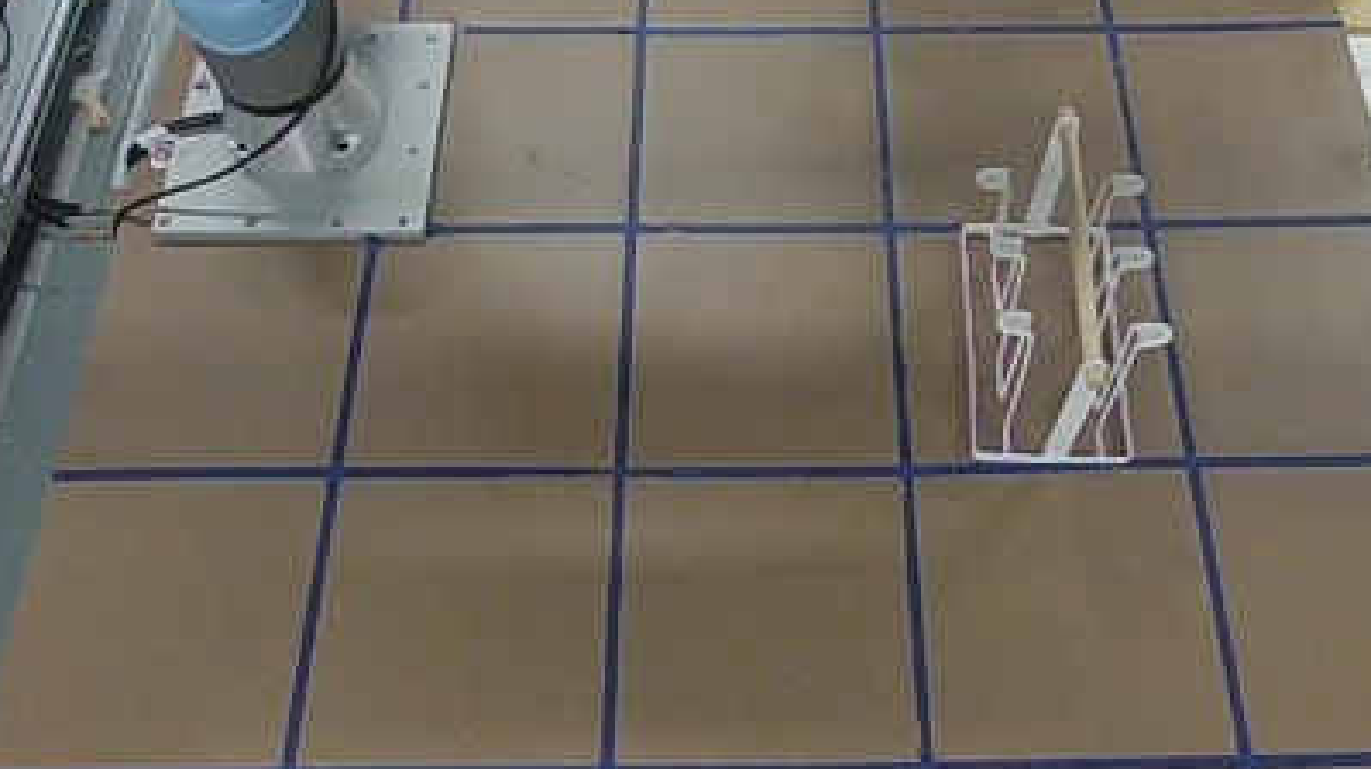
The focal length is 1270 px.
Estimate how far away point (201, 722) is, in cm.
96.2
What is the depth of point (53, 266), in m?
2.108
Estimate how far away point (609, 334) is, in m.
1.124
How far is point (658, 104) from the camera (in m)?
1.253
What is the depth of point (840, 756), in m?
0.952
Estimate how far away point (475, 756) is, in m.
0.953
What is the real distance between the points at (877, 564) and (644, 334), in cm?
28.8
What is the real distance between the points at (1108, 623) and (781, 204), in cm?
47.0
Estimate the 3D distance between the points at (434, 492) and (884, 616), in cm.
38.4
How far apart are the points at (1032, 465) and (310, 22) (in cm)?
71.0
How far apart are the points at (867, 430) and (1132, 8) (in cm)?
55.3
